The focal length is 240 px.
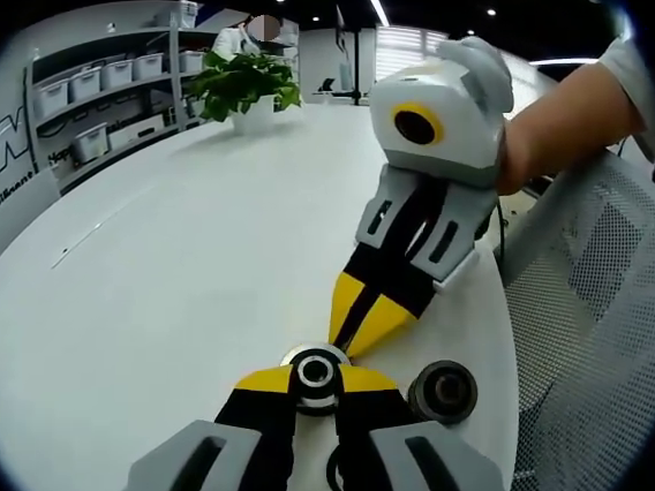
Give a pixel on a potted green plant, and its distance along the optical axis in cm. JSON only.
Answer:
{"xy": [245, 84], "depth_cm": 57.4}

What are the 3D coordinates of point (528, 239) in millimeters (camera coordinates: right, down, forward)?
(223, -10, 202)

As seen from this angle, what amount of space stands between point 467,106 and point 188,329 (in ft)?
0.73

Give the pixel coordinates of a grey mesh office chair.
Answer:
(608, 322)

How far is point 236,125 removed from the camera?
27.35 inches

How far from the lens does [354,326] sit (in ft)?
0.47

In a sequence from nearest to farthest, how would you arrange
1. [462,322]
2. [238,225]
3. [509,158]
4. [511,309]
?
[509,158] < [462,322] < [511,309] < [238,225]

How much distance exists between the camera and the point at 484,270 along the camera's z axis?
21.3 centimetres

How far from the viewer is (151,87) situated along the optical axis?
1.55 m

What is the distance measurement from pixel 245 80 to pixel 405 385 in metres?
0.77

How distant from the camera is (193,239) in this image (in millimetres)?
246

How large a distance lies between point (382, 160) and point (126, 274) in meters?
0.47

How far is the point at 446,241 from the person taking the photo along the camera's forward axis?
0.407ft

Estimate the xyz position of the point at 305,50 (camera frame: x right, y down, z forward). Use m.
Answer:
(-0.443, -3.942, 3.733)

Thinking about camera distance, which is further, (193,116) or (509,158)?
(193,116)

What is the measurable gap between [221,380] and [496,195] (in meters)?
0.20

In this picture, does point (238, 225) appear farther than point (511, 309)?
Yes

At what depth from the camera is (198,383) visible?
123 millimetres

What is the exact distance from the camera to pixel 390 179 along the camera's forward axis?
0.535 feet
